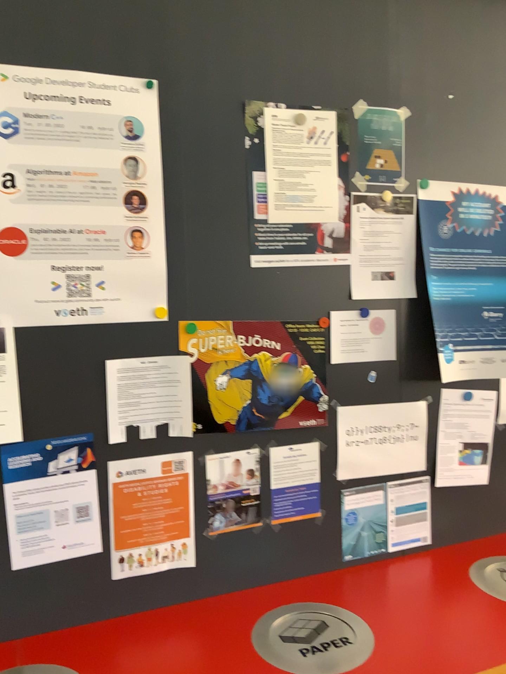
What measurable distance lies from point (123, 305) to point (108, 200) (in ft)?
0.82

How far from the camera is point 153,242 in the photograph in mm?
1366

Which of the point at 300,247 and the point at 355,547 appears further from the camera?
the point at 355,547

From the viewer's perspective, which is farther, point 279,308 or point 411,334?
point 411,334

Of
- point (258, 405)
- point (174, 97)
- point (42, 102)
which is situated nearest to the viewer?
point (42, 102)

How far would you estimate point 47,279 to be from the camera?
1.29 meters

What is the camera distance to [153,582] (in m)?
1.42

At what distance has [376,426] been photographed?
5.33 feet

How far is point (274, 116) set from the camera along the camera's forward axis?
57.6 inches

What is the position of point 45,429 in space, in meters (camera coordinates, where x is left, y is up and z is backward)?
(0.48, -0.23, -1.31)

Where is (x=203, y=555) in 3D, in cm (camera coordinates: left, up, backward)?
(13, -59, -147)

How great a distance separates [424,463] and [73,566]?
102 cm

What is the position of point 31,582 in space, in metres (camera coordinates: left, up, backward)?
(0.52, -0.59, -1.32)

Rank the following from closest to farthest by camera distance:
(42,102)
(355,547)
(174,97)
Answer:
(42,102)
(174,97)
(355,547)

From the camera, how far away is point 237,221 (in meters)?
1.45

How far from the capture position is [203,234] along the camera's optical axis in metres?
1.42

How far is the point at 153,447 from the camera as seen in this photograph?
1.40 m

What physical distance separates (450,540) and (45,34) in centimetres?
177

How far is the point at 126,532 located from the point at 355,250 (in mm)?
958

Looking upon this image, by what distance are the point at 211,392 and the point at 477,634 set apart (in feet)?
2.75

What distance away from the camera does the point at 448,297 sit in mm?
1676

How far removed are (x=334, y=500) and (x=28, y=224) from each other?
109 cm

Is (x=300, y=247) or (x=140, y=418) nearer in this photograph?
(x=140, y=418)
